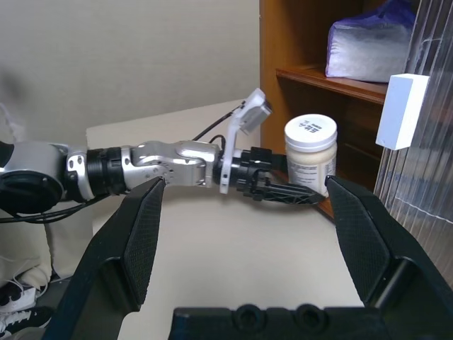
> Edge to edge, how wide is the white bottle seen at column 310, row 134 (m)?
0.054m
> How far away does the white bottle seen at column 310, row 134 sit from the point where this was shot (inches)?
12.0in
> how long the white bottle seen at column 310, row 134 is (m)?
0.087m
